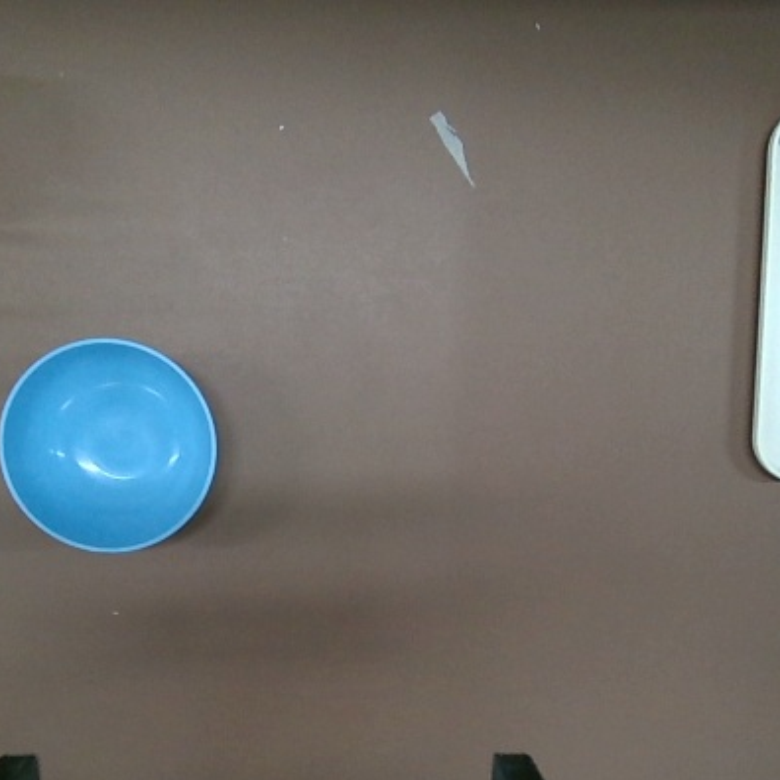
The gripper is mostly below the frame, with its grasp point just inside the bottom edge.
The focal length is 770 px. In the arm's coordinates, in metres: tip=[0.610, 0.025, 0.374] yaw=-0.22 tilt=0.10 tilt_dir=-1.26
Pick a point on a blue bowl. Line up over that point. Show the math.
Blue bowl: at (107, 428)
Going straight down, the gripper lands at: (276, 479)
Error right in the picture ≈ -0.113 m
Error up in the picture ≈ 0.040 m
Picture right, in the arm's axes = (cos(yaw), sin(yaw)) = (cos(-0.22), sin(-0.22)) = (0.976, -0.218)
Picture up, in the arm's axes = (-sin(yaw), cos(yaw)) = (0.218, 0.976)
Move = error right × picture right + error up × picture up = -0.113 × (0.976, -0.218) + 0.040 × (0.218, 0.976) = (-0.102, 0.064) m
New position = tip + move = (0.610, 0.025) + (-0.102, 0.064) = (0.508, 0.089) m
Length of the move = √((-0.102)² + 0.064²) = 0.120 m
Already lined up (within 0.02 m)? 0.120 ≥ 0.02, so no
